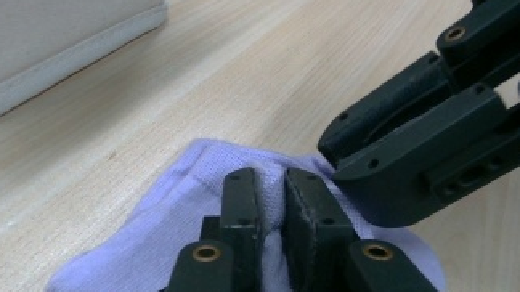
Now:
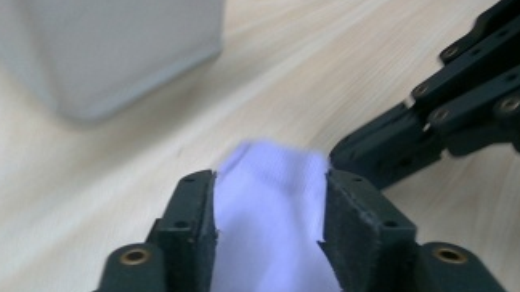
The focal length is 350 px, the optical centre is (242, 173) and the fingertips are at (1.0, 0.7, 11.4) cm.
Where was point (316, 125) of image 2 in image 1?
[290, 111]
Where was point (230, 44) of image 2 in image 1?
[179, 10]
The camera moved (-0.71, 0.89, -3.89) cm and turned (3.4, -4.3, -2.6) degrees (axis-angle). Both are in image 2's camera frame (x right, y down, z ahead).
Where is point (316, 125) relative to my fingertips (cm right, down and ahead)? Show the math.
Same point in image 1: (290, 111)
Lens distortion: small
Without the rotation = (290, 111) rotated by (-3.4, 4.3, 2.6) degrees = (319, 134)
Parallax in y = 134 - 125 = 9 px, too small to triangulate
Depth by eye ≈ 19.7 cm
Right of the camera = (x - centre x) × depth / focal length = (316 - 242) × 19.7 / 350 = 4.2 cm
Down from the camera = (y - centre y) × depth / focal length = (125 - 173) × 19.7 / 350 = -2.7 cm
Offset = (right, down, depth) - fingertips = (4.2, -2.7, 19.7) - (1.0, 0.7, 11.4) = (3.2, -3.4, 8.3) cm
Is that point where the fingertips would close? no
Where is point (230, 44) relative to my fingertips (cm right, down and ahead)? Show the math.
Same point in image 1: (179, 10)
Lens distortion: small
Without the rotation = (179, 10) rotated by (-3.4, 4.3, 2.6) degrees = (214, 34)
Parallax in x = 214 - 230 = -16 px
Pixels from centre = 214 - 242 = -28 px
Depth = (focal length × move right - pixels from centre × move ahead) / parallax = (350 × (-0.71) - (-28) × (-3.89)) / (-16) = (-248.5 - 108.92) / (-16) = -357.42 / (-16) = 22.3 cm
Right of the camera = (x - centre x) × depth / focal length = (230 - 242) × 22.3 / 350 = -0.8 cm
Down from the camera = (y - centre y) × depth / focal length = (44 - 173) × 22.3 / 350 = -8.2 cm
Offset = (right, down, depth) - fingertips = (-0.8, -8.2, 22.3) - (1.0, 0.7, 11.4) = (-1.8, -8.9, 10.9) cm
Is that point where the fingertips would close? no
